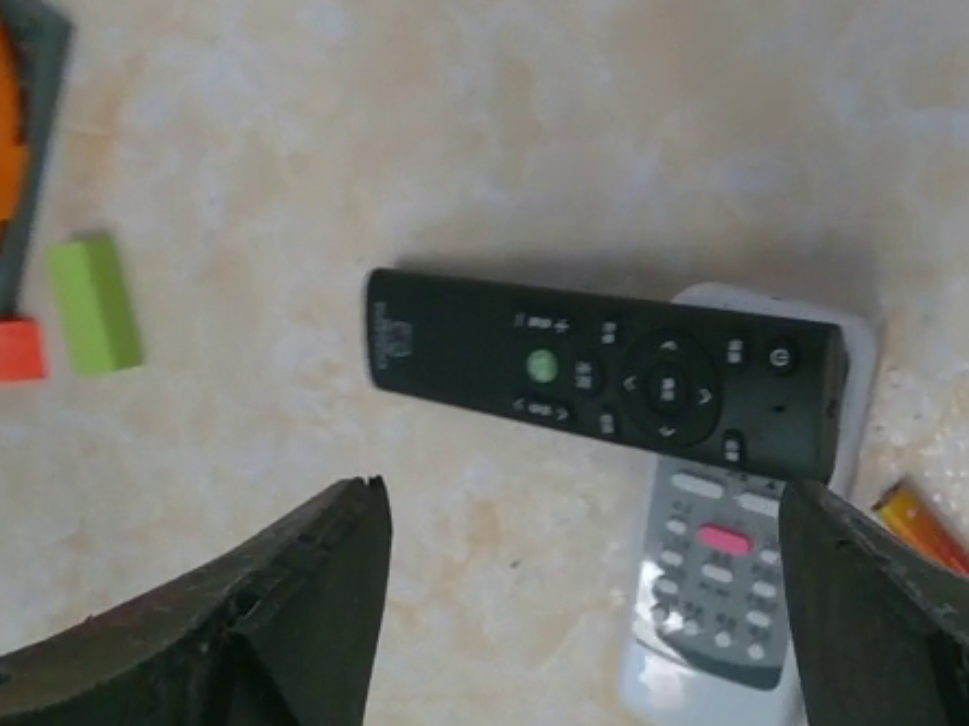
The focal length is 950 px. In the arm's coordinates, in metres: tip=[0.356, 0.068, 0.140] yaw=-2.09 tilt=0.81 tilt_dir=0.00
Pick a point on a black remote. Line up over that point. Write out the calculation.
Black remote: at (687, 381)
Where the gripper would land: (747, 391)
Error right in the picture ~ -0.015 m
Error up in the picture ~ 0.000 m
Picture right, in the arm's axes = (cos(yaw), sin(yaw)) = (cos(-2.09), sin(-2.09)) = (-0.496, -0.868)
Picture up, in the arm's axes = (-sin(yaw), cos(yaw)) = (0.868, -0.496)
Move = error right * picture right + error up * picture up = -0.015 * (-0.496, -0.868) + 0.000 * (0.868, -0.496) = (0.007, 0.013) m
Target = tip + move = (0.356, 0.068) + (0.007, 0.013) = (0.363, 0.081) m
Distance to move = sqrt(0.007**2 + 0.013**2) = 0.015 m
Lined up before the move (within 0.02 m)? 0.015 < 0.02, so yes
